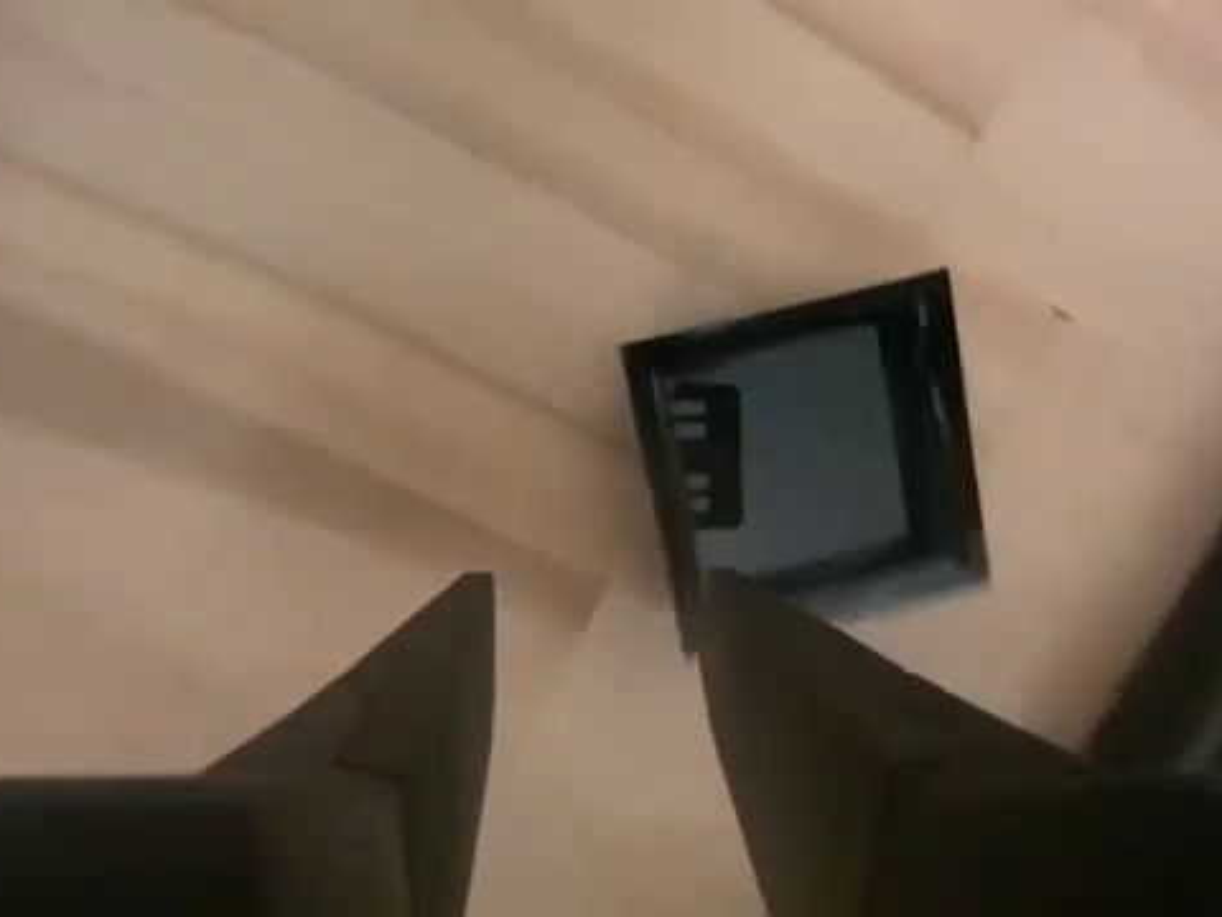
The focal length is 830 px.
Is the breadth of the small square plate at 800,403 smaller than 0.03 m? No.
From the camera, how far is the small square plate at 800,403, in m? 0.164 m.
